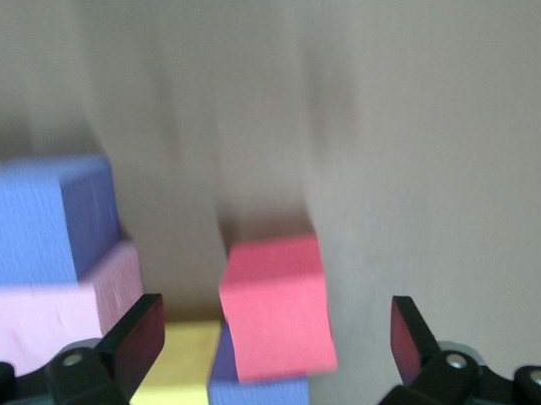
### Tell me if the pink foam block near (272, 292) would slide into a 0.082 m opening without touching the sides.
yep

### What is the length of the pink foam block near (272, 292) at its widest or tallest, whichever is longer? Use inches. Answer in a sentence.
The actual length of the pink foam block near (272, 292) is close to 3.2 in.

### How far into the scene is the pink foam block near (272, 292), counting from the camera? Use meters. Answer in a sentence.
Relative to the camera, the pink foam block near (272, 292) sits at a depth of 0.208 m.

